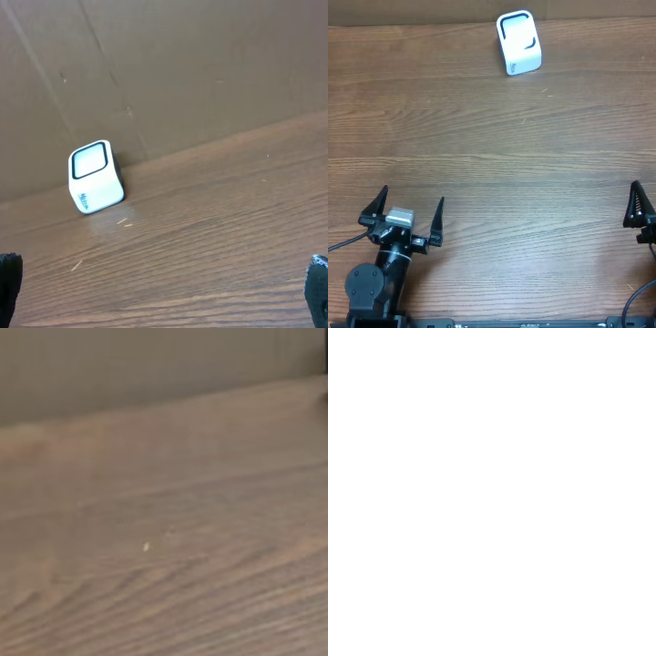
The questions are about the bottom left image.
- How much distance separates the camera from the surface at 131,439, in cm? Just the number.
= 56.9
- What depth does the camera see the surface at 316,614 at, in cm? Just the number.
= 35.3
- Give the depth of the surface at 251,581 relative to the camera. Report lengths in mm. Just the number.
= 385
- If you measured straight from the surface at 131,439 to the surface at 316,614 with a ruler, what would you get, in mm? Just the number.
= 266
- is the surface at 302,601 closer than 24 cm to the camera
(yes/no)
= no
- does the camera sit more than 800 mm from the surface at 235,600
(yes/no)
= no
